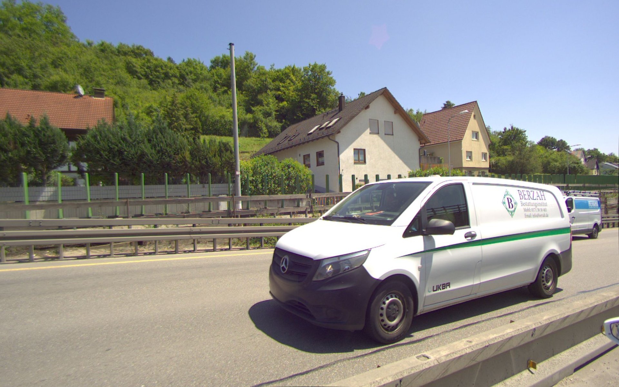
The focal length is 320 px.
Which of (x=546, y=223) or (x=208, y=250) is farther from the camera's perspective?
(x=208, y=250)

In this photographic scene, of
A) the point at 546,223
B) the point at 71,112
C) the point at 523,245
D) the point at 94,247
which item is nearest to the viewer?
the point at 523,245

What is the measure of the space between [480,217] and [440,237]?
0.79 metres

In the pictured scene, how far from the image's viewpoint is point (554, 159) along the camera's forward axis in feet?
252

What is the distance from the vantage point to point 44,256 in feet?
23.9

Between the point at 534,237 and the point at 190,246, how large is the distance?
8282 millimetres

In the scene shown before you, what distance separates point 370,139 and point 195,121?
16.2m

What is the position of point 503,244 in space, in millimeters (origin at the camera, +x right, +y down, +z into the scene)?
(2716, 664, 4499)

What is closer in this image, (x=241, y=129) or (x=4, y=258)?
(x=4, y=258)

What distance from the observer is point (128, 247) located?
8620 millimetres

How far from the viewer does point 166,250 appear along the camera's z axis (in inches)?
337

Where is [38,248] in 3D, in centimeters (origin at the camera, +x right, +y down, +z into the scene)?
(-674, 126, 783)

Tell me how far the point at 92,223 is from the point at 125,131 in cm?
987

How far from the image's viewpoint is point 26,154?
13.8m

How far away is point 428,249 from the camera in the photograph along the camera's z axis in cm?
385

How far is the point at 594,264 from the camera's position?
7.74m

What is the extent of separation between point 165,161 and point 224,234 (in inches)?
393

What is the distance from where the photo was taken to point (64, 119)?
24.7 m

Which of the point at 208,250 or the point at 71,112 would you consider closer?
the point at 208,250

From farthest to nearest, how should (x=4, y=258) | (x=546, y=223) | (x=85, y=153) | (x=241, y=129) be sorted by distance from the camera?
(x=241, y=129) → (x=85, y=153) → (x=4, y=258) → (x=546, y=223)

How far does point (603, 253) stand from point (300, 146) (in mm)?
25239

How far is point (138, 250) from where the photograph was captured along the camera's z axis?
27.9 feet

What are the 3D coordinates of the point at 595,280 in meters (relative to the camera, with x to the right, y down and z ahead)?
(5.58, 1.59, 6.23)
